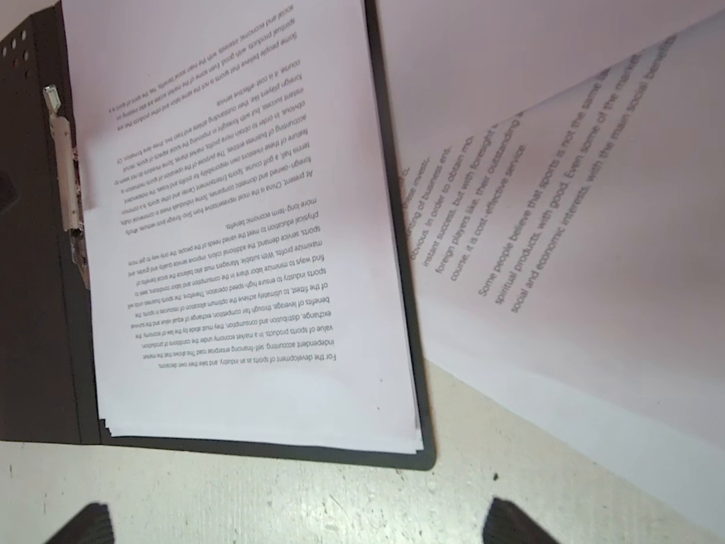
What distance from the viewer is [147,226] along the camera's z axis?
0.242 meters

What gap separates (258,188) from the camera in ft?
0.699

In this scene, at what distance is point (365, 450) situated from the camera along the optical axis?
7.53 inches

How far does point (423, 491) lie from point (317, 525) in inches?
2.38

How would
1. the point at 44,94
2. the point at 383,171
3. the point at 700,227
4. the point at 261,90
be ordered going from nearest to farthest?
the point at 700,227
the point at 383,171
the point at 261,90
the point at 44,94

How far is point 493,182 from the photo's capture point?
0.575 ft

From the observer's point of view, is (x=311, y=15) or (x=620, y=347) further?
(x=311, y=15)

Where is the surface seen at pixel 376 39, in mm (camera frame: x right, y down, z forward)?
(4, -98, 193)

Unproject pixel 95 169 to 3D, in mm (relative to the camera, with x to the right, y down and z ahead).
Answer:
(-188, -68, 260)

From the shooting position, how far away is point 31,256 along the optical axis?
0.285 meters

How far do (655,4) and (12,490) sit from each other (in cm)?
50.7

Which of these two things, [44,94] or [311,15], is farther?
[44,94]

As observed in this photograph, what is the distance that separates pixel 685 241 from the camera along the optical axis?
15.5 centimetres

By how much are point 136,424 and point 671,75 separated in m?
0.308

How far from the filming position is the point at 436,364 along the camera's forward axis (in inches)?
7.14

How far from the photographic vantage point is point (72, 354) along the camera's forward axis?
267mm

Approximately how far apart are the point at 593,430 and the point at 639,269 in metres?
0.056

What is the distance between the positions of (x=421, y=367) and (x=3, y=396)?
0.360 metres

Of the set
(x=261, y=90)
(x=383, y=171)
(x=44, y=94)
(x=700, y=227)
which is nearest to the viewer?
(x=700, y=227)

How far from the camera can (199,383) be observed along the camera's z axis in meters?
0.226

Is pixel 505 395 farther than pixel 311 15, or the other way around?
pixel 311 15

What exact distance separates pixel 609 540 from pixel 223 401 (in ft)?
0.594

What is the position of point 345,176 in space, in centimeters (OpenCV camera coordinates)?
(-1.0, -4.2, 19.6)
